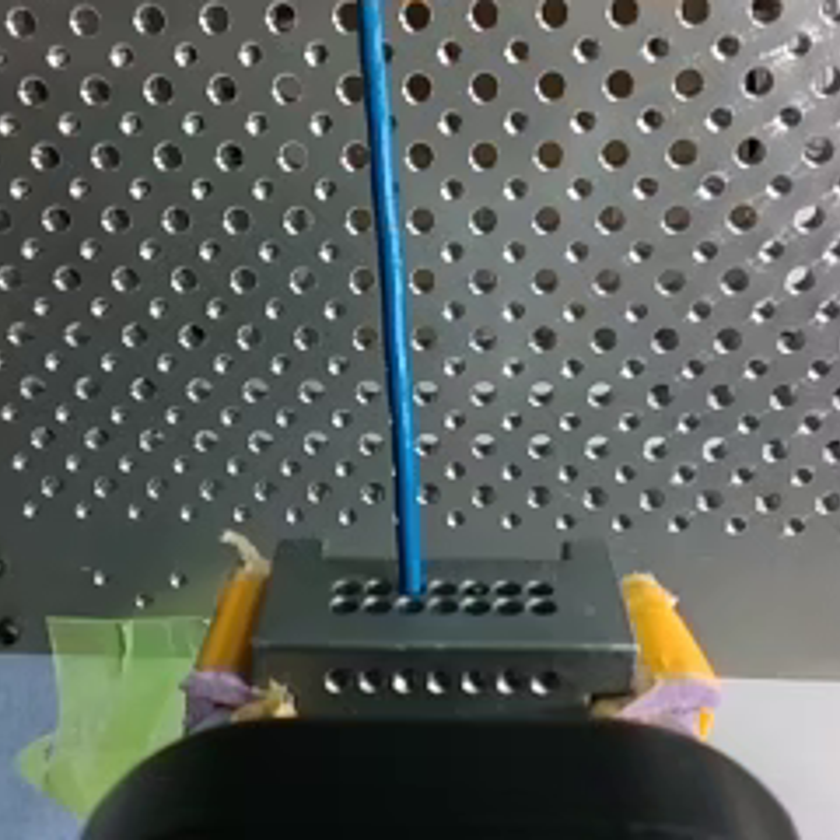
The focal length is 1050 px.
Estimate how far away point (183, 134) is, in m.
0.332
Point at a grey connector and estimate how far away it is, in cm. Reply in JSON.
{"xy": [439, 659], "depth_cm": 11.2}
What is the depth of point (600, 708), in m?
0.114
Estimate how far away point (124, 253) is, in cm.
35.1
